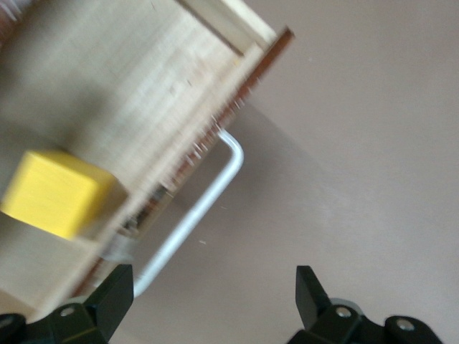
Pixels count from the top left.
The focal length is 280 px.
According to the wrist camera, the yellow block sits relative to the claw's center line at 5cm up.
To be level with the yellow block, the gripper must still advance 4cm.
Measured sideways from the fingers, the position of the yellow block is 12cm to the left.
